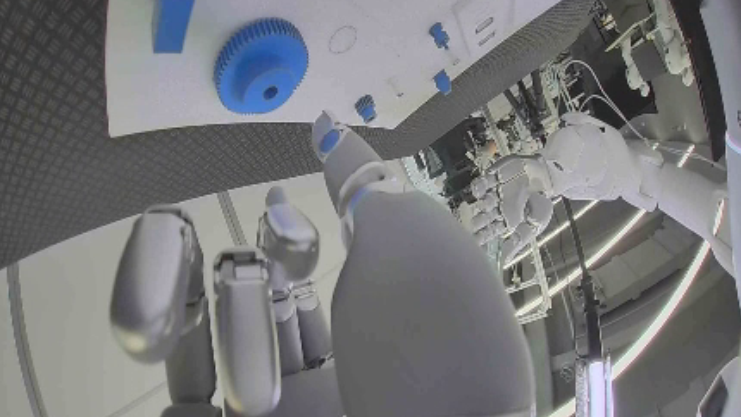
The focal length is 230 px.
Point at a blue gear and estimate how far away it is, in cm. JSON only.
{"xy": [262, 66], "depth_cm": 11.3}
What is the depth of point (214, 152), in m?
0.204
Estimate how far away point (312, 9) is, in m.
0.115
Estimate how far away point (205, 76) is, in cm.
11.7
